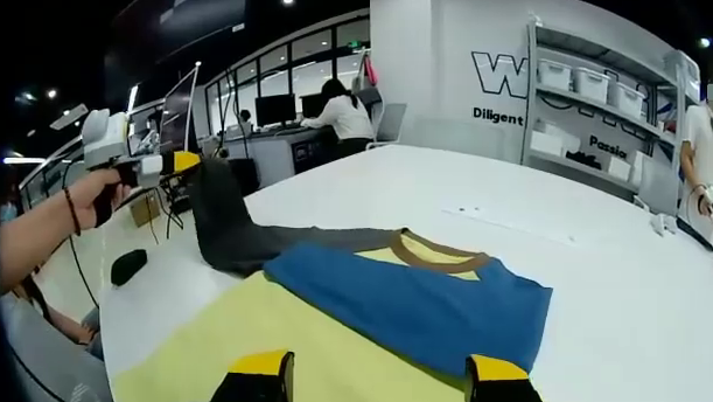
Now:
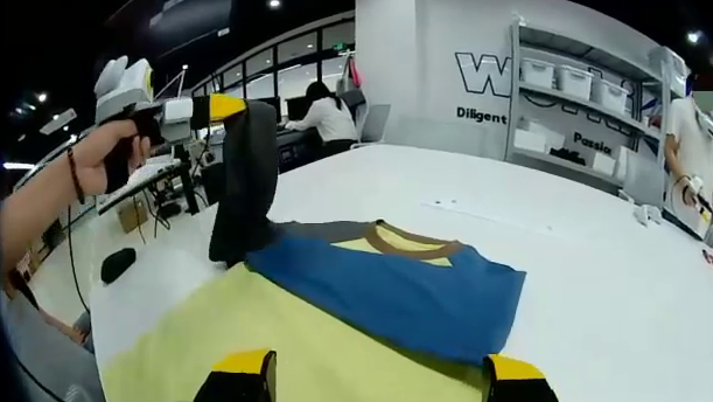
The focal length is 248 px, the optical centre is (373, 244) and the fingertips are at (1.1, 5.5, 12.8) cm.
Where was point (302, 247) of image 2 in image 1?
[324, 256]
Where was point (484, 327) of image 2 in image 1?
[512, 345]
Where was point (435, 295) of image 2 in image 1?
[461, 310]
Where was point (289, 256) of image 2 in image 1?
[310, 266]
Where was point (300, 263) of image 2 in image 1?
[321, 273]
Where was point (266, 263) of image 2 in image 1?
[285, 273]
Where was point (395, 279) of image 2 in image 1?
[419, 293]
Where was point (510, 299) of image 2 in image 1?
[538, 316]
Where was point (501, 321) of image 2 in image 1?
[528, 339]
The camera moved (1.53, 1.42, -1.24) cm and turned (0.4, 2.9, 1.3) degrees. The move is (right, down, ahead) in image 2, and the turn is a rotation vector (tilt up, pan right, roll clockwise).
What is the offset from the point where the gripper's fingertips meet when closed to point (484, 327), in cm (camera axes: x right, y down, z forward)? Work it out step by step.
Same point in image 1: (512, 345)
Lens distortion: too large to triangulate
Estimated depth ≈ 19.7 cm
Right of the camera ≈ 10.0 cm
Down from the camera ≈ 7.5 cm
From the fingertips = (right, down, depth) - fingertips = (10.0, 7.5, 19.7) - (1.1, 5.5, 12.8) = (8.9, 2.0, 6.9) cm
Is that point where the fingertips would close? no
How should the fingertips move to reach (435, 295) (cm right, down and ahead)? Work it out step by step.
Same point in image 1: (461, 310)
Lens distortion: too large to triangulate
Estimated depth ≈ 24.5 cm
Right of the camera ≈ 6.3 cm
Down from the camera ≈ 5.3 cm
From the fingertips = (right, down, depth) - fingertips = (6.3, 5.3, 24.5) - (1.1, 5.5, 12.8) = (5.2, -0.2, 11.7) cm
Is that point where the fingertips would close? no
